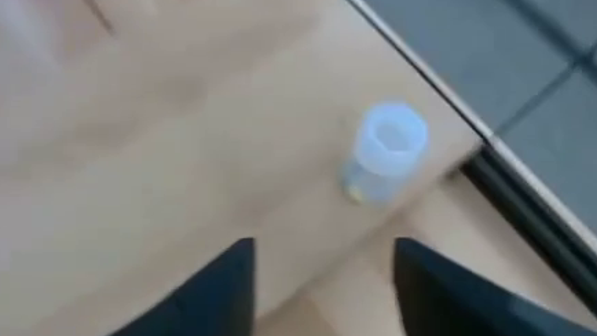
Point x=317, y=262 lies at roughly 9.3 inches from the camera.
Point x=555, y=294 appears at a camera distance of 11.3 inches.
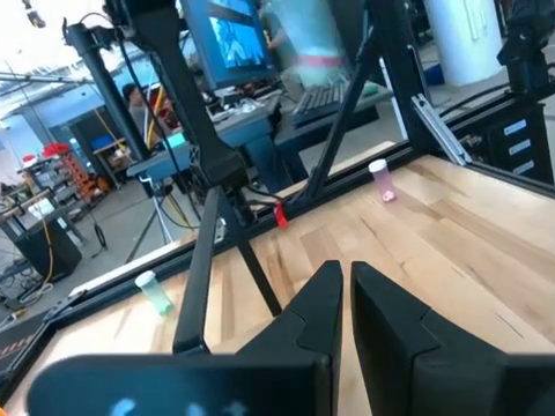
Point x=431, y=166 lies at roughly 23.3 inches from the camera.
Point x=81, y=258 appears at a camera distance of 159.2 inches.
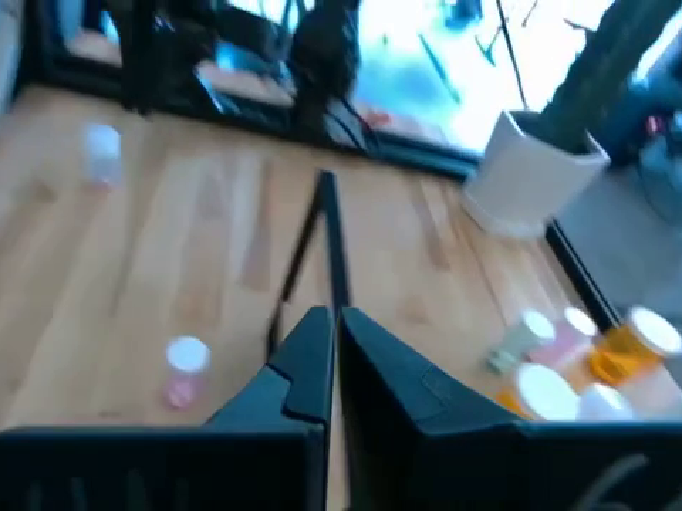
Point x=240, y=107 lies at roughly 24.8 inches from the camera.
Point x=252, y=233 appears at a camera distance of 19.4 inches.
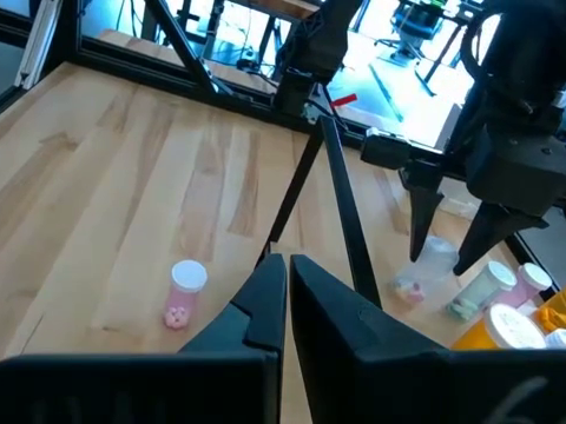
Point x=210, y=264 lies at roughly 14.6 inches from the camera.
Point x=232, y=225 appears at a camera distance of 16.7 inches.
